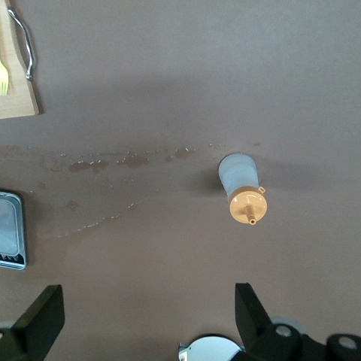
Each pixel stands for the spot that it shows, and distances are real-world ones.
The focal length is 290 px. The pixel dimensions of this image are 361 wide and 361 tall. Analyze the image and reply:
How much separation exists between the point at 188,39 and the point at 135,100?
0.139 m

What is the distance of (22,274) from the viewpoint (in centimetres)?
71.6

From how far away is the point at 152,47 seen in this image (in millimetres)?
497

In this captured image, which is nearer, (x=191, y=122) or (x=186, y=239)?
(x=191, y=122)

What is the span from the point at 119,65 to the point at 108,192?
254 mm

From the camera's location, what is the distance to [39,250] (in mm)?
682

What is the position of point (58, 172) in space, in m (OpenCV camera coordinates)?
(-0.257, -0.016, 0.600)

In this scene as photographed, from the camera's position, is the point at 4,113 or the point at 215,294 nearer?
the point at 4,113

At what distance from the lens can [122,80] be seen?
0.521 m

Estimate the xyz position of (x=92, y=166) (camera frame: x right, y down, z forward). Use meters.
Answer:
(-0.180, -0.028, 0.589)

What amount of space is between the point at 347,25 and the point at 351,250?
1.415 feet

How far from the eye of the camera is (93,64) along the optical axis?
513mm

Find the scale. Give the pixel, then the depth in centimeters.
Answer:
(1, 240), 63.1 centimeters

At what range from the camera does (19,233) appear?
2.045ft

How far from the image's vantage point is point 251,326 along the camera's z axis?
118mm

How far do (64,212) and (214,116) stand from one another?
0.385 metres

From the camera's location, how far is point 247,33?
0.480 meters
